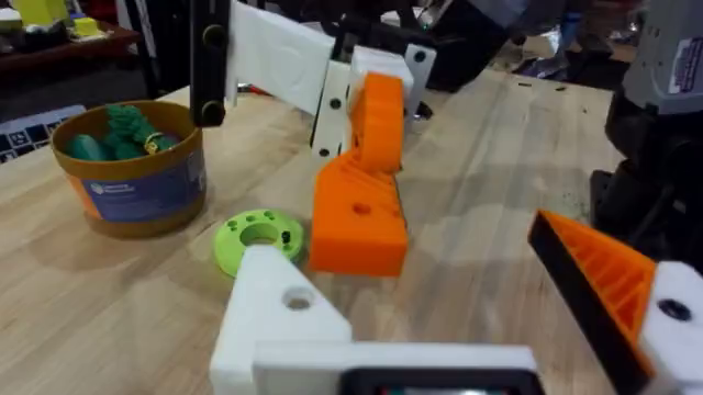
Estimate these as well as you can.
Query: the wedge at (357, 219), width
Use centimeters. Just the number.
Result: 3.8
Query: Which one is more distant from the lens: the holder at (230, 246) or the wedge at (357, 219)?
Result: holder
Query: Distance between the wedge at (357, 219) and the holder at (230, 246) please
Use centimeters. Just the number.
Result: 25.3
